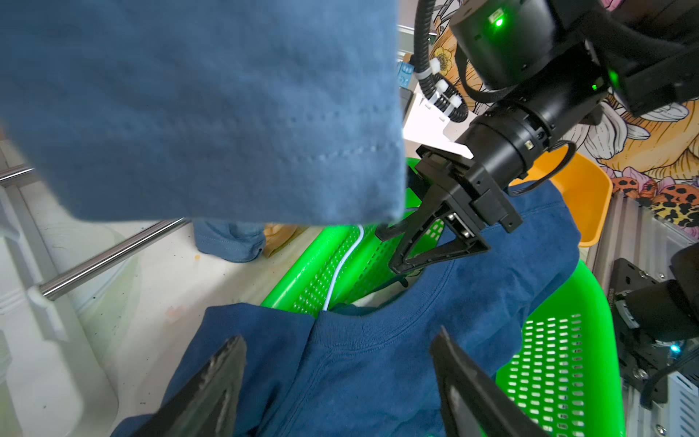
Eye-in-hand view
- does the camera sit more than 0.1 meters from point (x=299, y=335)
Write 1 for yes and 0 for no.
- 1
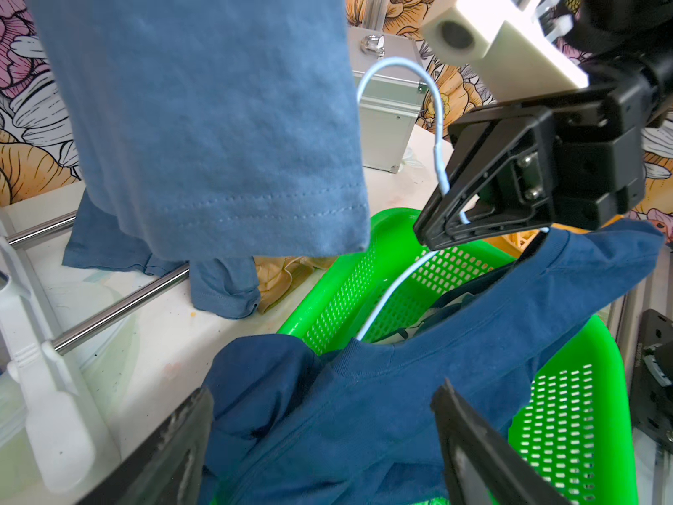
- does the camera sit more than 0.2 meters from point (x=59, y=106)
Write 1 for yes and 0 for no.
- 1
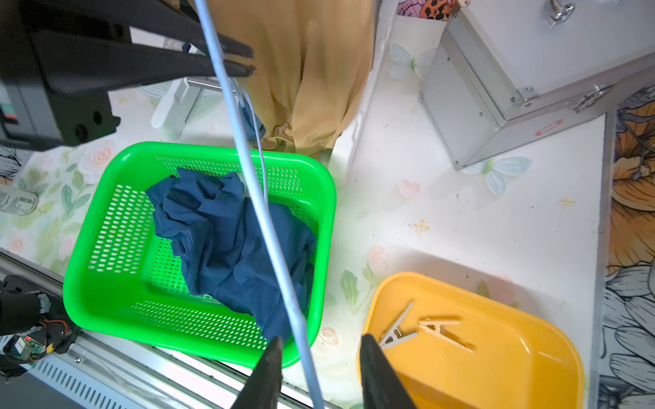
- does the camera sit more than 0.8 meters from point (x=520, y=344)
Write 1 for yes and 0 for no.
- 0
